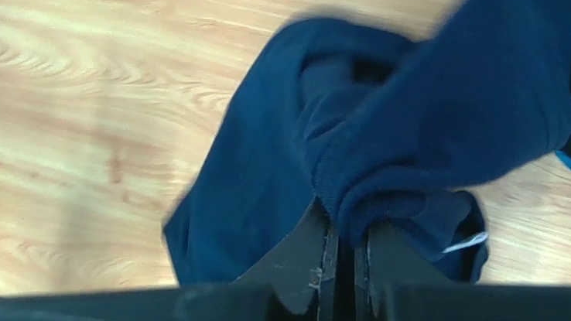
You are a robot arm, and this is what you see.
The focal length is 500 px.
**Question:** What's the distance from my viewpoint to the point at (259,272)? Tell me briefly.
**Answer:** Along the camera's viewing axis, the point at (259,272) is 8.7 cm out.

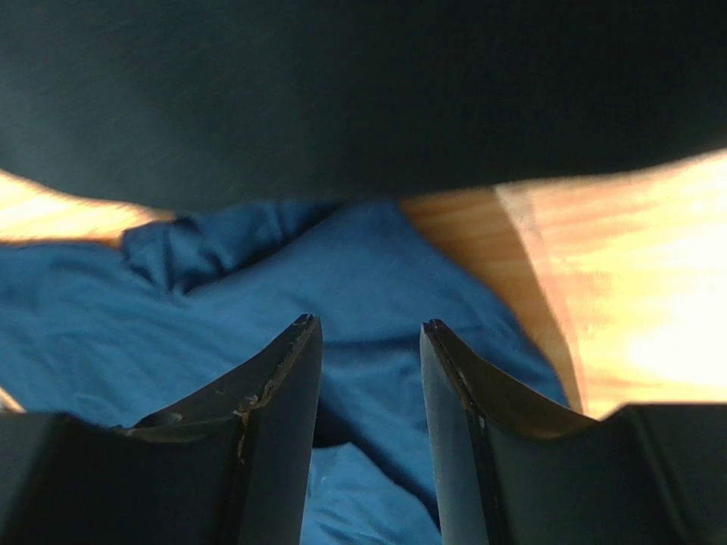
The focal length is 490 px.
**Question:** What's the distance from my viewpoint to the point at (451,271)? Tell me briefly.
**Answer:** Along the camera's viewing axis, the point at (451,271) is 19.2 cm out.

